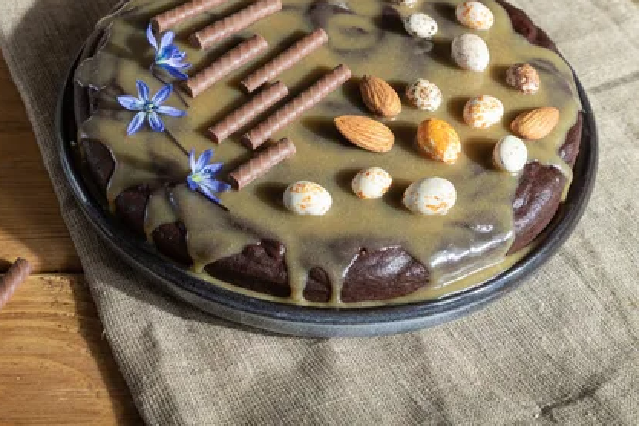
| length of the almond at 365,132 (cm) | 2.7 |
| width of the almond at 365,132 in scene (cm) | 1.3 |
